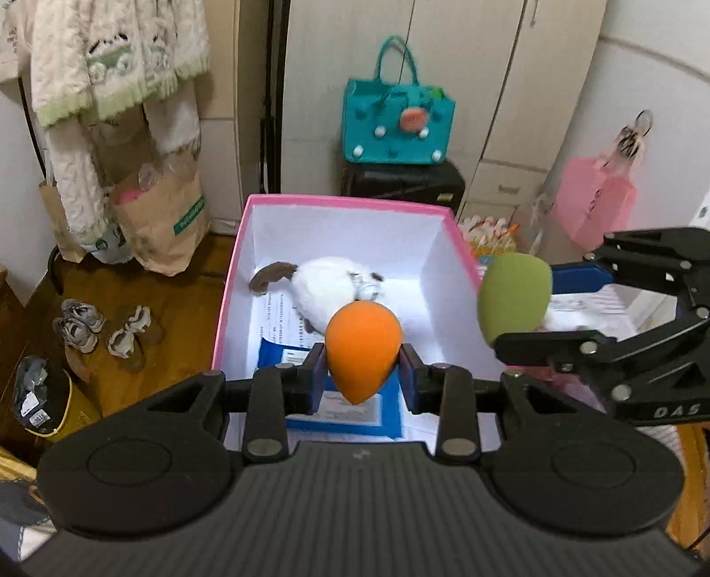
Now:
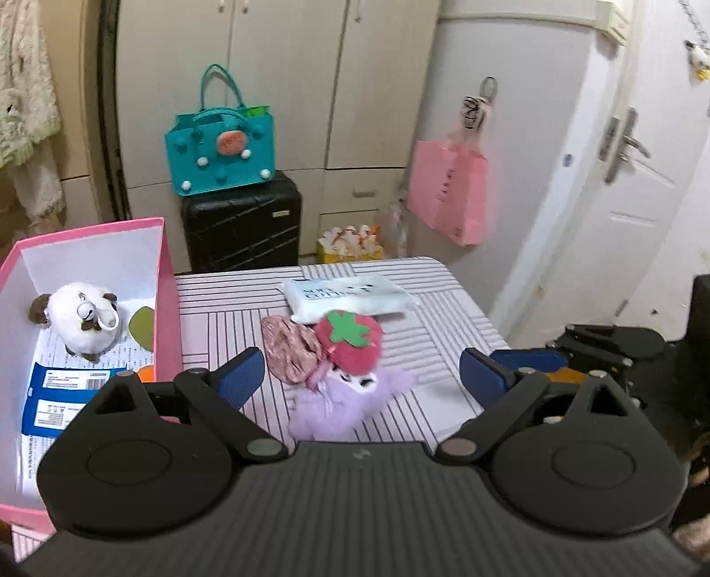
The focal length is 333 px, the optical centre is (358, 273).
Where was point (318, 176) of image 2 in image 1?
[473, 165]
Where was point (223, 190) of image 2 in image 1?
[393, 163]
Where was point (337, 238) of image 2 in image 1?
[475, 226]
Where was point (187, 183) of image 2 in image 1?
[358, 149]
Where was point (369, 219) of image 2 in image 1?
[508, 214]
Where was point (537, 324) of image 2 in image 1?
hidden
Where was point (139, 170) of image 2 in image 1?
[298, 124]
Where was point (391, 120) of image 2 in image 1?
[546, 126]
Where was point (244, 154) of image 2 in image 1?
[422, 133]
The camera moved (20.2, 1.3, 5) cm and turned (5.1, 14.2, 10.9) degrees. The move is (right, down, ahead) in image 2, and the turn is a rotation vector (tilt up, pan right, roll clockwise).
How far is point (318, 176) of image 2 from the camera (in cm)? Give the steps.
Match in image 1: (473, 165)
Lens distortion: too large to triangulate
Depth by eye: about 116.9 cm
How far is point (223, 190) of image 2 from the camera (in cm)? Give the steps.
Match in image 1: (393, 163)
Lens distortion: too large to triangulate
Depth by eye: about 87.0 cm
